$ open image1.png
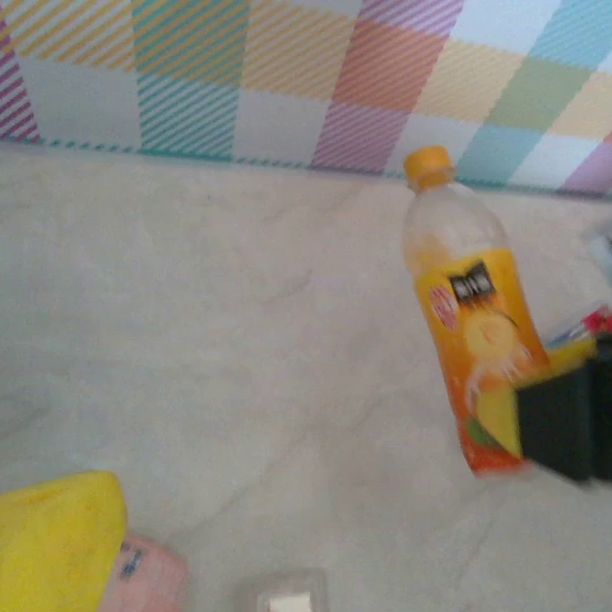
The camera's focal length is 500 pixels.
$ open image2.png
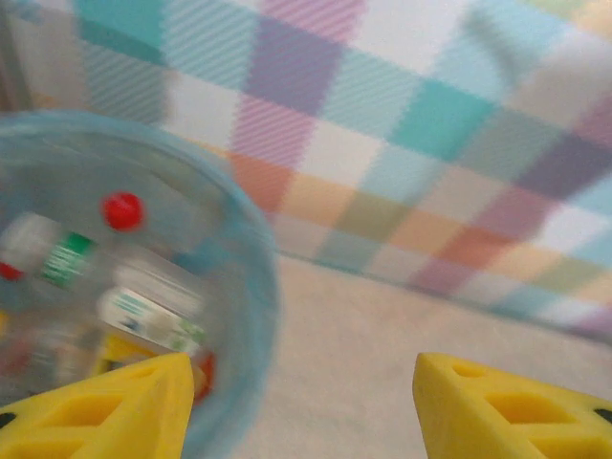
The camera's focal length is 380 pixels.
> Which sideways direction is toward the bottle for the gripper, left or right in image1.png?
right
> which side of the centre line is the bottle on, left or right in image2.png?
left
